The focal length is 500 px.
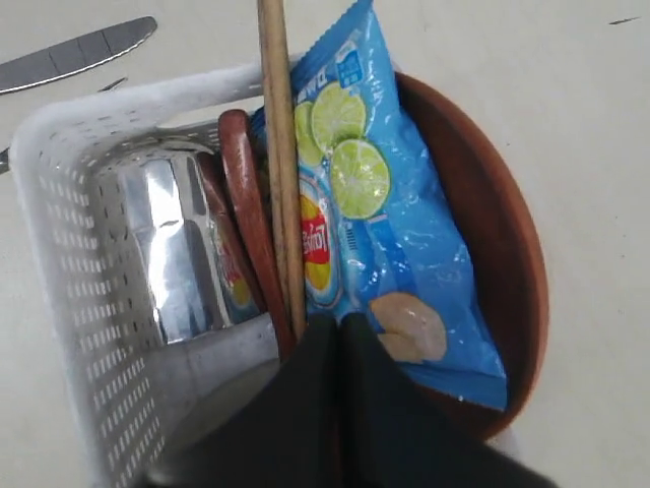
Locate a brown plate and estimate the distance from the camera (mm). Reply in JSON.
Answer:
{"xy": [507, 255], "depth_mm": 158}

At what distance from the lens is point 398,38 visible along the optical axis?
295 mm

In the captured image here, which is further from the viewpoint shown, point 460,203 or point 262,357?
point 262,357

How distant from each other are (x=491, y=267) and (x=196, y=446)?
12.2cm

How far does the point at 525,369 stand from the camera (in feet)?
0.517

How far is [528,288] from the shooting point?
156 millimetres

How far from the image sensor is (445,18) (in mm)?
302

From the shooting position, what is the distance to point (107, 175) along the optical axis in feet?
0.670

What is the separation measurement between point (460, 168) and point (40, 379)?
219 mm

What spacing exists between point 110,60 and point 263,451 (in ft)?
0.834

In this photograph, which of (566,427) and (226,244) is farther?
(566,427)

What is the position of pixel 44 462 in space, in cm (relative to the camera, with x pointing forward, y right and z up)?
(24.1, -13.4, -11.3)

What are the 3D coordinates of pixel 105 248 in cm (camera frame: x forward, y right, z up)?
(21.1, -9.1, -1.0)

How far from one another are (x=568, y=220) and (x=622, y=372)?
0.315 ft

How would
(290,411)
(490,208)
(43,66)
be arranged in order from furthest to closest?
(43,66) → (490,208) → (290,411)

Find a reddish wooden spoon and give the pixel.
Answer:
(245, 203)

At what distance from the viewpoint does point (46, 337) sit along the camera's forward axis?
0.807 ft

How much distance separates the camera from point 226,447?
6.2 centimetres

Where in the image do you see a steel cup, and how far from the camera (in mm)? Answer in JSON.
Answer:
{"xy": [177, 245], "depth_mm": 205}

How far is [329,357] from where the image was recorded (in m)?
0.094
